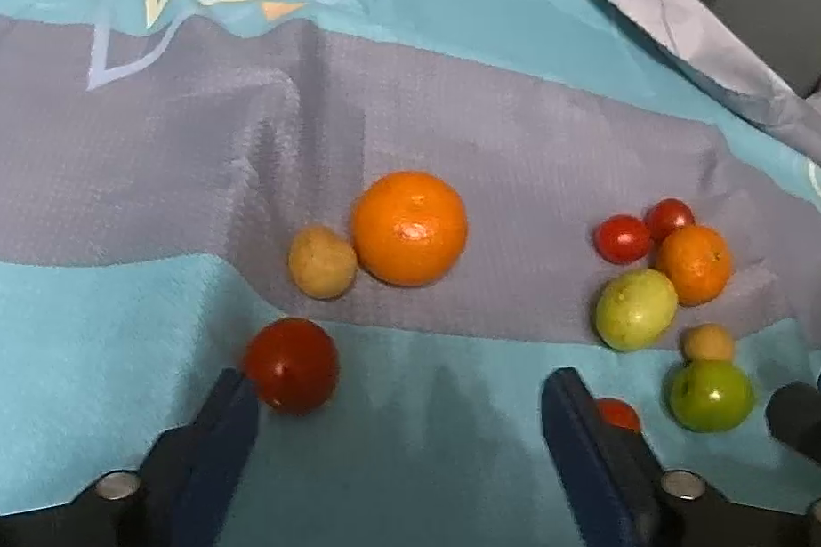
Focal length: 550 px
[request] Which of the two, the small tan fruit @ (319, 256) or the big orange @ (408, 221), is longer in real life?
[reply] big orange
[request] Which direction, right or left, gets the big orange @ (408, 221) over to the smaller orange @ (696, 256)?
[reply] right
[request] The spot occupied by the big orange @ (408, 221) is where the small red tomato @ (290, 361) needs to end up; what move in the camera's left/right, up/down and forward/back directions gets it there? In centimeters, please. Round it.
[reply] 4 right, then 4 up, then 4 forward
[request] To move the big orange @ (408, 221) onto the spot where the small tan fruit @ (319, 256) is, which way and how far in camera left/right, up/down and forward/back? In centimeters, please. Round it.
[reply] 3 left, then 1 down, then 1 back
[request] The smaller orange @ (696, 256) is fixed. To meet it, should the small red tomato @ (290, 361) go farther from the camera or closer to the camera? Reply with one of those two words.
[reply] farther
